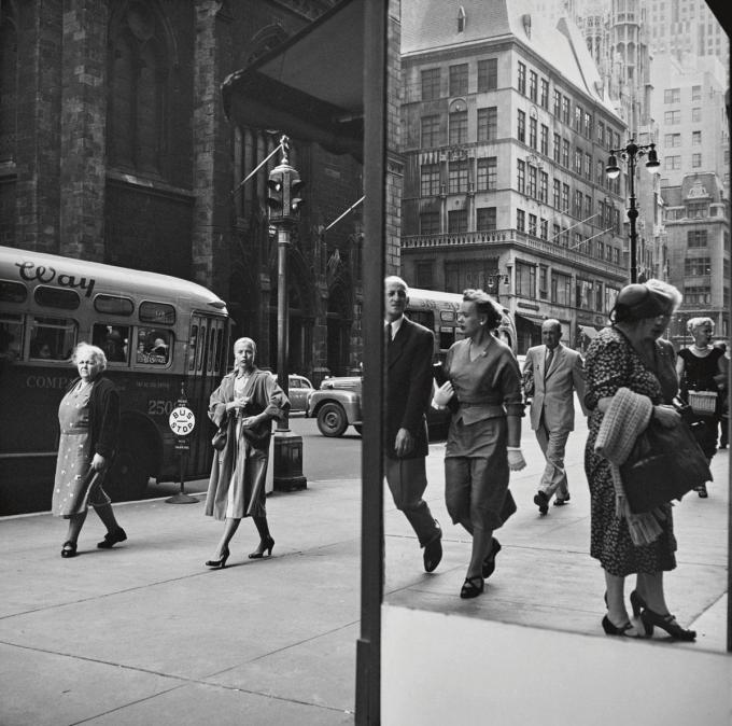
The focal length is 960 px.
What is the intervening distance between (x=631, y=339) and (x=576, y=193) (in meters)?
0.57

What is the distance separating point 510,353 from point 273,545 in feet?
15.8

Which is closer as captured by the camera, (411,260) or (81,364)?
(411,260)

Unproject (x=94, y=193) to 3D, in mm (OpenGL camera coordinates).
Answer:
(-6836, 4264, -24203)

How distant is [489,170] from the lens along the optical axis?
3637mm

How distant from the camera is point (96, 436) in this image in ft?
26.5

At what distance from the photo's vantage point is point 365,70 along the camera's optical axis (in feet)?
11.8

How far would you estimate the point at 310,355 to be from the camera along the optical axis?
84.6 feet

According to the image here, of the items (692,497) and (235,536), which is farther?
(235,536)

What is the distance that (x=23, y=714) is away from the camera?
4102 millimetres

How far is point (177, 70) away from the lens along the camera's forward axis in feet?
83.0

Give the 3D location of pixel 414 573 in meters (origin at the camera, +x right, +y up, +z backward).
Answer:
(0.18, -0.76, -3.46)

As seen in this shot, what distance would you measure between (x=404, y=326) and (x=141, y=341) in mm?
8162

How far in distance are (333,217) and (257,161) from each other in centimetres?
285

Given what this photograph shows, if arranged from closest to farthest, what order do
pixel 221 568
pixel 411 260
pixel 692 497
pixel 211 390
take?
pixel 692 497
pixel 411 260
pixel 221 568
pixel 211 390

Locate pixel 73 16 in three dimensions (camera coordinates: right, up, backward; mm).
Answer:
(-7241, 8575, -23844)

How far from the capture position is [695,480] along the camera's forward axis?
121 inches

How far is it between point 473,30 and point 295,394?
19.8 m

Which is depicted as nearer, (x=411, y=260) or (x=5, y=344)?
(x=411, y=260)

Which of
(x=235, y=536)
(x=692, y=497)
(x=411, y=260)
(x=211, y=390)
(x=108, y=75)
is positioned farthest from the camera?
(x=108, y=75)

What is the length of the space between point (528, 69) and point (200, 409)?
905 cm

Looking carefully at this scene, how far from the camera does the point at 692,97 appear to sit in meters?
3.17

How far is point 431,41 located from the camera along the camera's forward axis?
3.78 metres
